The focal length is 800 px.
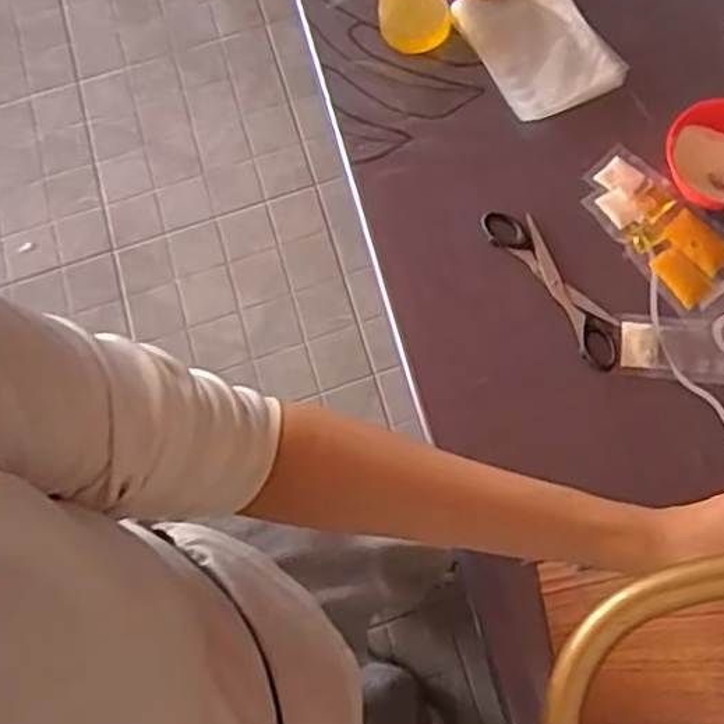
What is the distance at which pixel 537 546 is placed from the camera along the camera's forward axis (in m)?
0.40

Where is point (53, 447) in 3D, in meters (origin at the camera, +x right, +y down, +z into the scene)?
(-0.101, 0.027, 0.297)

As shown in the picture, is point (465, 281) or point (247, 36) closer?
point (465, 281)

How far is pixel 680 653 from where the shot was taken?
499 mm

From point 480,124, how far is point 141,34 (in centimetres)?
124.9

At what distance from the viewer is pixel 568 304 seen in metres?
0.68

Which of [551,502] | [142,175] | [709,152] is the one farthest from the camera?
[142,175]

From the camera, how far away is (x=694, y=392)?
646 mm

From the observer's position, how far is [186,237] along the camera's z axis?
1580 millimetres

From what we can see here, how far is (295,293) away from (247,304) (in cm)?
8.9

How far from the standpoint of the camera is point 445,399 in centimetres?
67.7

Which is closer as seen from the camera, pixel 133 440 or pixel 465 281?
pixel 133 440

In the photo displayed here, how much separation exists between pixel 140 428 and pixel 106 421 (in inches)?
0.63

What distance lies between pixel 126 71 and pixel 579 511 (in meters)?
1.58

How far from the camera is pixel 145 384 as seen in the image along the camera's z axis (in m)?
0.34

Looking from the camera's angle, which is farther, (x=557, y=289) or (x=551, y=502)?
(x=557, y=289)

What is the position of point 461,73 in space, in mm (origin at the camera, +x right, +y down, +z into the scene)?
(96, -282, 751)

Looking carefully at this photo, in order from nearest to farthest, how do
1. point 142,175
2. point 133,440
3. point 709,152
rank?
point 133,440
point 709,152
point 142,175

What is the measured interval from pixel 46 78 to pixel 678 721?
169.9cm

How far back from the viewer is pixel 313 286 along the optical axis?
1.51 metres

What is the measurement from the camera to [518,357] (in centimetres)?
67.0

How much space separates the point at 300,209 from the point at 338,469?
118.1 centimetres

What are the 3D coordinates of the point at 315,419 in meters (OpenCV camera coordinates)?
(-0.021, 0.027, 0.415)
